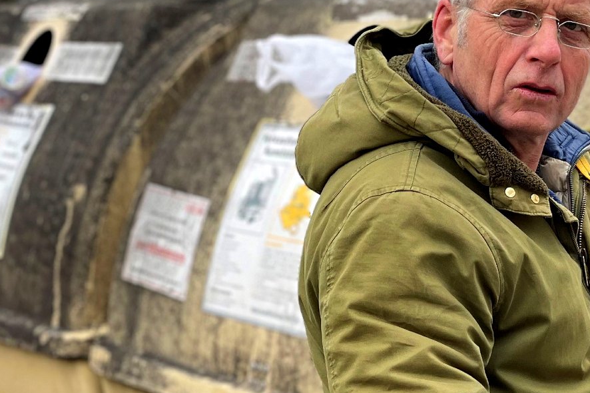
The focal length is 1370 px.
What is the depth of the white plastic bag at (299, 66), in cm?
340.2
